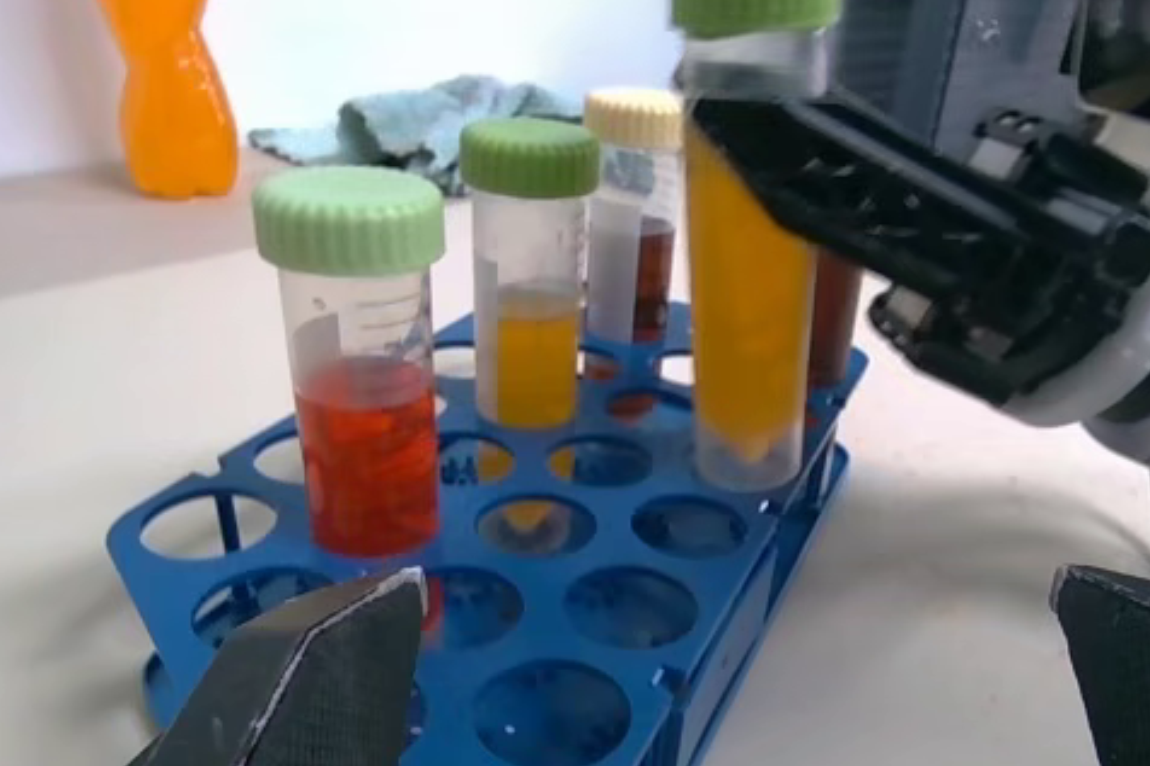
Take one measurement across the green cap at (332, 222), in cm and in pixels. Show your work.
Physical size ~ 3.3 cm
Edge pixels: (254, 222), (443, 222)
Size in pixels = 443 - 254 = 189 px
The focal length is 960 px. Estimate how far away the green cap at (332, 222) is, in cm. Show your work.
Depth = focal length * physical size / size in pixels = 960 * 3.3 / 189 = 16.8 cm
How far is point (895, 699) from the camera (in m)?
0.243
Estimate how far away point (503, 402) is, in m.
0.258
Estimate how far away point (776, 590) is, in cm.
27.6
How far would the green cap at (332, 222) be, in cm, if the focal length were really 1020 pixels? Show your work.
Depth = focal length * physical size / size in pixels = 1020 * 3.3 / 189 = 17.8 cm
